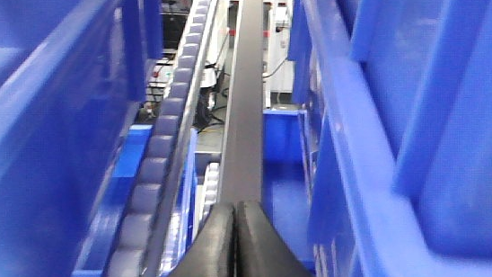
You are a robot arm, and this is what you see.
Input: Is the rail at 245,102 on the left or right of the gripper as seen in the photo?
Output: Right, I think.
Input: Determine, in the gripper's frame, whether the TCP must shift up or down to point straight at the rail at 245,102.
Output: For pointing at the rail at 245,102, the required vertical shift in the end effector's frame is down.
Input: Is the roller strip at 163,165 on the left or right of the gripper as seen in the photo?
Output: Left, I think.
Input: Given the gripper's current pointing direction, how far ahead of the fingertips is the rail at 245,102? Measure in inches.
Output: Close to 14.8 in.
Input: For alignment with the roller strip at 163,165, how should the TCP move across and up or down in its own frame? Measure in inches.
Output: It's 2.5 in to the left and 4.7 in down.
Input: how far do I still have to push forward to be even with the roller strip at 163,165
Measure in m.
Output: Something like 0.280 m.
